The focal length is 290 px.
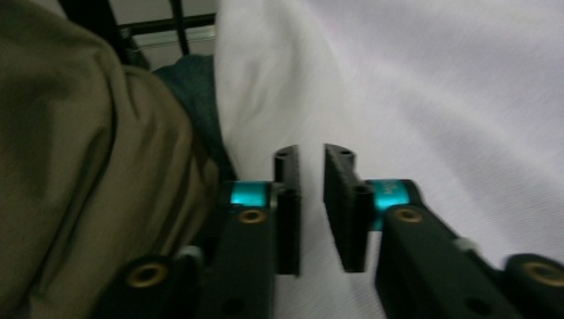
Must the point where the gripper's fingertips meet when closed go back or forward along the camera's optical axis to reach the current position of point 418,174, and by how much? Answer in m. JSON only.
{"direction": "forward", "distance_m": 0.059}

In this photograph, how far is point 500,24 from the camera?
21.0cm

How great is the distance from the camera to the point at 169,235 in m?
0.234

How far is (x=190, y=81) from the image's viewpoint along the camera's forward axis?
1.158ft

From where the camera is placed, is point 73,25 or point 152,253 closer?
point 152,253

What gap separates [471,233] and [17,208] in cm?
26.2

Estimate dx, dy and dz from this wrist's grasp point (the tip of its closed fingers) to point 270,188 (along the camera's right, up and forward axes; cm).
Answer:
(-1.2, -0.2, -2.7)

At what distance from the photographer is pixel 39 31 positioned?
0.240 meters

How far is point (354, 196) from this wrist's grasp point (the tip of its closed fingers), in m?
0.037

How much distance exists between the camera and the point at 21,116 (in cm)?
19.5

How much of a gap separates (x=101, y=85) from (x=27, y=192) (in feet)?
0.344

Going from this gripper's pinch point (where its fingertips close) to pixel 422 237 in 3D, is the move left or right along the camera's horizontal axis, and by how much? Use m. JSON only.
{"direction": "right", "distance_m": 0.021}

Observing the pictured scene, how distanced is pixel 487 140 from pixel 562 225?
57 millimetres

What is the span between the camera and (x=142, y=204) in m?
0.217

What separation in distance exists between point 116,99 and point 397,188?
0.244 m

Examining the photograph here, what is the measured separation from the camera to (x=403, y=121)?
0.220 meters

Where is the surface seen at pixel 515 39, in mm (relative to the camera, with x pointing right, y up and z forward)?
(166, 85, 203)

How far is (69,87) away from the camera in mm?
231

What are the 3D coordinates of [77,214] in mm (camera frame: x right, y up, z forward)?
(-140, -38, 198)

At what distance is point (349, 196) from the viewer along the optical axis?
79 millimetres

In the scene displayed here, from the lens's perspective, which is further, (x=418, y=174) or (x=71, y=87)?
(x=71, y=87)

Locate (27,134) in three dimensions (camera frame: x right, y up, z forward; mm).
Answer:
(-171, 16, 193)

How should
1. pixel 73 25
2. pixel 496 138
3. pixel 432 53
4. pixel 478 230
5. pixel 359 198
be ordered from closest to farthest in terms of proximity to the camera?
pixel 359 198 < pixel 478 230 < pixel 496 138 < pixel 432 53 < pixel 73 25

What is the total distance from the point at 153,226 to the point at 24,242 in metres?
0.075

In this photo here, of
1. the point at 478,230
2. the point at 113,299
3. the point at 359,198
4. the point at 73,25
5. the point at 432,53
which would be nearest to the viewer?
the point at 113,299

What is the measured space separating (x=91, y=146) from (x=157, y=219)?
0.072 meters

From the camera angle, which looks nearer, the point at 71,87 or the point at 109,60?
the point at 71,87
